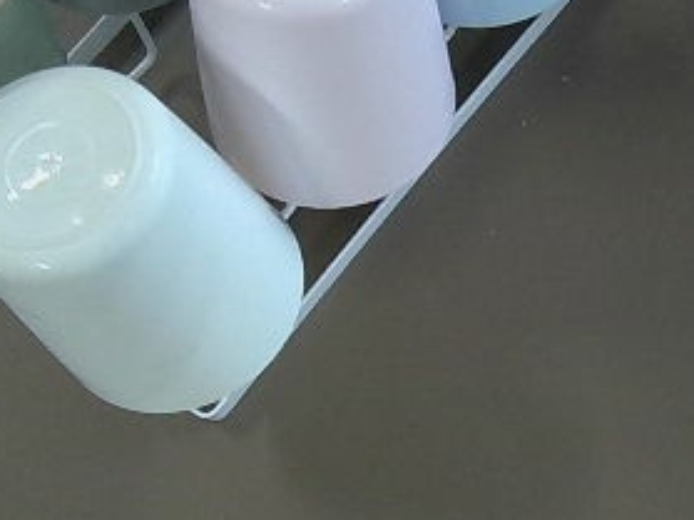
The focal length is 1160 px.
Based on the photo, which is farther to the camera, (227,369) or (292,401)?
(292,401)

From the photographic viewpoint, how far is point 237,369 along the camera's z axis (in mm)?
331

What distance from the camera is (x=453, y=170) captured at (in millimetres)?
436

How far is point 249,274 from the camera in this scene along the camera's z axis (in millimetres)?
319

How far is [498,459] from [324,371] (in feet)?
0.23

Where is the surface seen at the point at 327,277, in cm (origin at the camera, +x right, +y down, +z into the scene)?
(-0.7, 0.6, 43.1)

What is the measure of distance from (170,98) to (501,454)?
0.607 feet

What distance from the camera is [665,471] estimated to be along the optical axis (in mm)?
400

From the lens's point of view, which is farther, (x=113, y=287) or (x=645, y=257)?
(x=645, y=257)

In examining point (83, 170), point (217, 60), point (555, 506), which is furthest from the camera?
point (555, 506)

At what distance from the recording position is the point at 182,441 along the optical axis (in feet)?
1.41

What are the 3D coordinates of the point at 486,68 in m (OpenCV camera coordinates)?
(0.053, -0.073, 0.443)

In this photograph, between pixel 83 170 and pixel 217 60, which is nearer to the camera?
pixel 83 170

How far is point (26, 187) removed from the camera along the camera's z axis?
28.3cm

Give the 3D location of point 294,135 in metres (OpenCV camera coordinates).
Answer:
(-0.014, -0.034, 0.323)

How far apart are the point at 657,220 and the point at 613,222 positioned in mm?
17

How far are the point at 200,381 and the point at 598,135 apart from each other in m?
0.19

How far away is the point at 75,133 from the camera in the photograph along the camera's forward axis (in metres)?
0.29

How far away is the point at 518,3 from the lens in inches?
13.68

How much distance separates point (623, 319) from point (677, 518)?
0.07 meters

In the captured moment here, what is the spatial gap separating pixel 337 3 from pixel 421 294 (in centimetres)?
16.2

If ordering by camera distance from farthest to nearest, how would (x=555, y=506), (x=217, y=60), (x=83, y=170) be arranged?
(x=555, y=506) → (x=217, y=60) → (x=83, y=170)

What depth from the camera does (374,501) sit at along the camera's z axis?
0.41m
